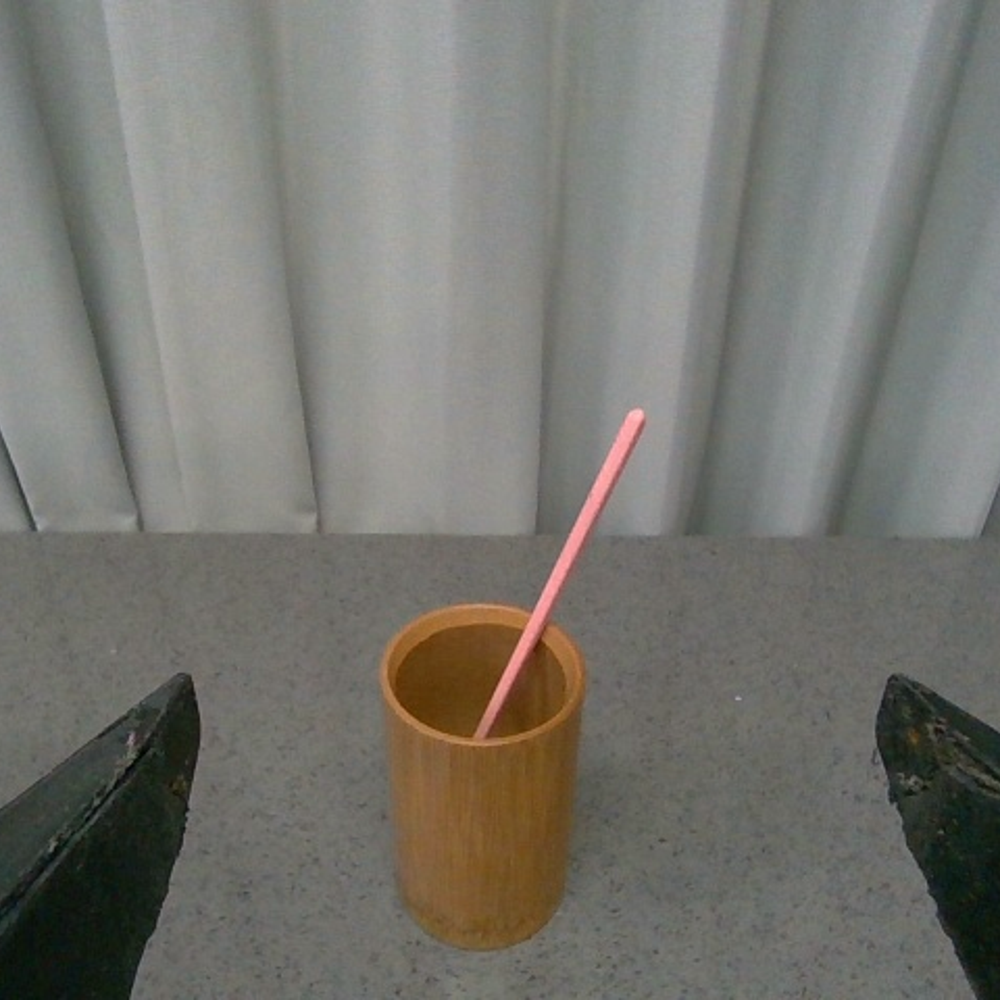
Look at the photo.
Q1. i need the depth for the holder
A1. Maybe 0.308 metres.

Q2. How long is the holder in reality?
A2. Approximately 0.147 metres.

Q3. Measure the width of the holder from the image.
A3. Roughly 0.072 metres.

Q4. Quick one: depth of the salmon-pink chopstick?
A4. About 0.336 metres.

